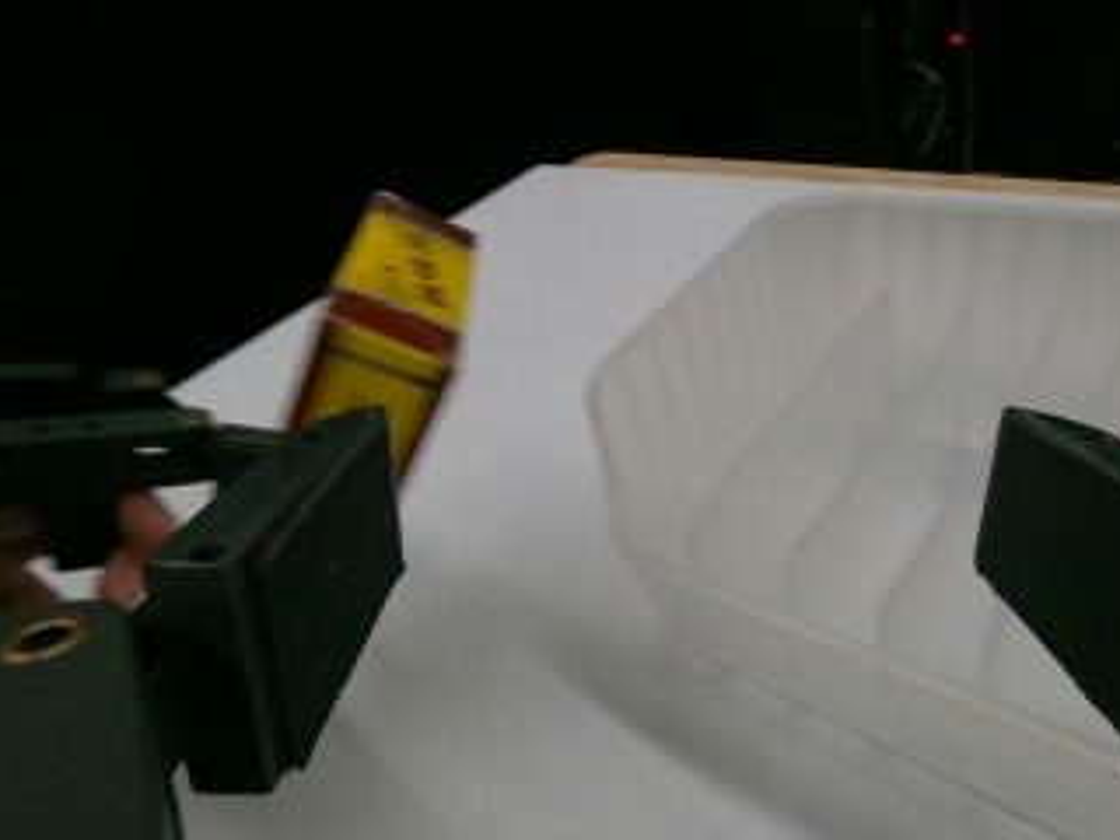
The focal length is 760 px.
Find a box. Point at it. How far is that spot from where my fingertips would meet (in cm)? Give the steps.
Where the fingertips would meet: pixel (681, 463), depth ≈ 11.2 cm
Box: pixel (799, 397), depth ≈ 22.9 cm
Ahead = object depth − fingertip depth = 22.9 − 11.2 = 11.7 cm
Right of the fingertips ≈ 4.5 cm
Down from the fingertips ≈ -1.3 cm
Straight-line distance = √(ahead² + right² + down²) = √(11.7² + 4.5² + (-1.3)²) = 12.6 cm
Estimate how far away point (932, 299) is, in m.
0.26
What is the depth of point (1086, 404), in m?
0.24
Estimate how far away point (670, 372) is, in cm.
23.6
